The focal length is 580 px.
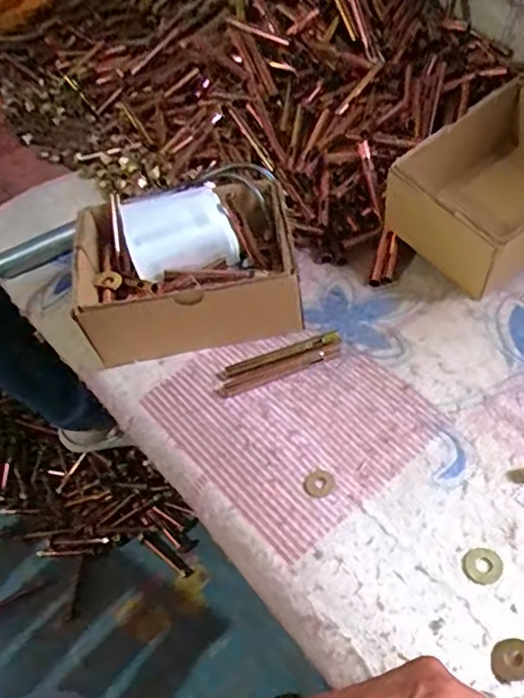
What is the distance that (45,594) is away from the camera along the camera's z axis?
926mm

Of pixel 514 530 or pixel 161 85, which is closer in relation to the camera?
pixel 514 530

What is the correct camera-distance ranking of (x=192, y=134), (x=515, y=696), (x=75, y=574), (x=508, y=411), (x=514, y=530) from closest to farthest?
(x=515, y=696) < (x=514, y=530) < (x=508, y=411) < (x=192, y=134) < (x=75, y=574)

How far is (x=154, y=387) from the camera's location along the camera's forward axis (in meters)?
0.51

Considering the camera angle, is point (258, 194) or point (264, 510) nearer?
point (264, 510)

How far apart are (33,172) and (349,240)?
1.365 feet

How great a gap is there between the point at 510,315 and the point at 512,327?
0.01m

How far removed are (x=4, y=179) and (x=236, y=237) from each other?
1.337 ft

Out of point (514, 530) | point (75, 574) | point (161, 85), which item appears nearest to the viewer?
point (514, 530)

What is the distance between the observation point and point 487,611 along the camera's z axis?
34.5 centimetres

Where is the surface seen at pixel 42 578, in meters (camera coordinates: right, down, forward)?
(-0.351, 0.369, 0.939)

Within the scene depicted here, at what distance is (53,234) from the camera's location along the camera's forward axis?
62.9 centimetres

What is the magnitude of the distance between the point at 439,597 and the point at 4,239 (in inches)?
23.30

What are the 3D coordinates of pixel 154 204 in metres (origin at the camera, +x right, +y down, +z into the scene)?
(-0.092, -0.125, 0.540)

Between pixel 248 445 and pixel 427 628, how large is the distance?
185 millimetres

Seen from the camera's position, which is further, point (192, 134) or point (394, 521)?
point (192, 134)

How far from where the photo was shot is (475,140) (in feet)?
1.88

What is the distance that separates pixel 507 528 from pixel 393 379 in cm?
15.2

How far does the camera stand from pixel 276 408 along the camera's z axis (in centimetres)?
47.3

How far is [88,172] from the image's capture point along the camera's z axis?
747mm

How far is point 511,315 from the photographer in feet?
1.67

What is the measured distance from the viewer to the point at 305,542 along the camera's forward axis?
393mm

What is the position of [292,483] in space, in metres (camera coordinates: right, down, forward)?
(0.023, 0.100, 0.426)
